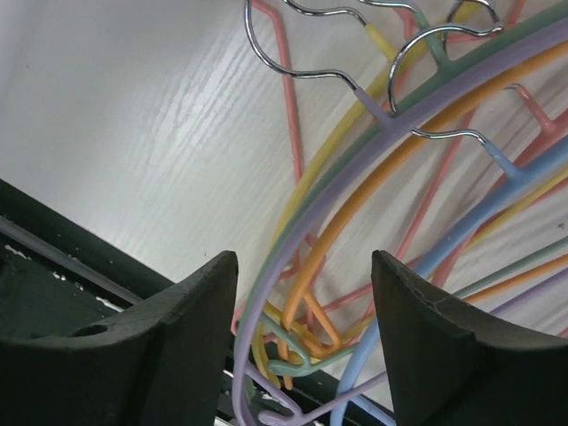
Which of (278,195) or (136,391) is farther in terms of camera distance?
(278,195)

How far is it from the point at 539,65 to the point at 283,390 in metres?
0.27

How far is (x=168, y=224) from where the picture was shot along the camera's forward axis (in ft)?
0.84

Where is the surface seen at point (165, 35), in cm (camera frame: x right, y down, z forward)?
(-6.4, -9.7, 21.3)

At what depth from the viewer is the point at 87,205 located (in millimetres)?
257

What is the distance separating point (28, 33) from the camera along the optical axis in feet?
0.72

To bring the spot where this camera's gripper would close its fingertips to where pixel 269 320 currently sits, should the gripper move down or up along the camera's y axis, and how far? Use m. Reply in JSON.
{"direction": "down", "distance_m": 0.050}

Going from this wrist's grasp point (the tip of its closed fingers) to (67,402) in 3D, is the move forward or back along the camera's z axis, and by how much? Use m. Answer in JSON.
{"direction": "back", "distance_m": 0.098}

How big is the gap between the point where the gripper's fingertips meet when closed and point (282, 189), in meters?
0.10

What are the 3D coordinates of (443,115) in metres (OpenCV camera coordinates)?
(0.077, -0.047, 0.180)

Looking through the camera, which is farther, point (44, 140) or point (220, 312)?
point (44, 140)

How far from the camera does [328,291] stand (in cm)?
26.1

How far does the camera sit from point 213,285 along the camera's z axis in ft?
0.36

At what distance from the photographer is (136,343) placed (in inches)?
2.57

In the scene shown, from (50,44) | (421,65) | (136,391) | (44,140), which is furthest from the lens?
(44,140)

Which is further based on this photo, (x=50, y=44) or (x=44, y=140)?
(x=44, y=140)

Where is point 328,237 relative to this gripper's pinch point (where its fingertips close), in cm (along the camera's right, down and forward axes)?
(1.9, -0.3, 7.1)

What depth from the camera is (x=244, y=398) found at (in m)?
0.26

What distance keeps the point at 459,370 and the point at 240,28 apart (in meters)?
0.20

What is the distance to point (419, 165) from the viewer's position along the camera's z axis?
0.731 feet

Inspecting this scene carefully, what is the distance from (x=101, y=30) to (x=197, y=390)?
7.98 inches

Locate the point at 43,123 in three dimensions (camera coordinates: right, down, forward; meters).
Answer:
(-0.145, -0.054, 0.240)

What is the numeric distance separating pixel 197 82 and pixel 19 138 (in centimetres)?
12.0

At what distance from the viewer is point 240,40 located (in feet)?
0.69

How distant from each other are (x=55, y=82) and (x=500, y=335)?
256 millimetres

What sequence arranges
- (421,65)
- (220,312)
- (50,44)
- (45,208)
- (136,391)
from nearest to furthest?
1. (136,391)
2. (220,312)
3. (421,65)
4. (50,44)
5. (45,208)

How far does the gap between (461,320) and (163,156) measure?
0.667ft
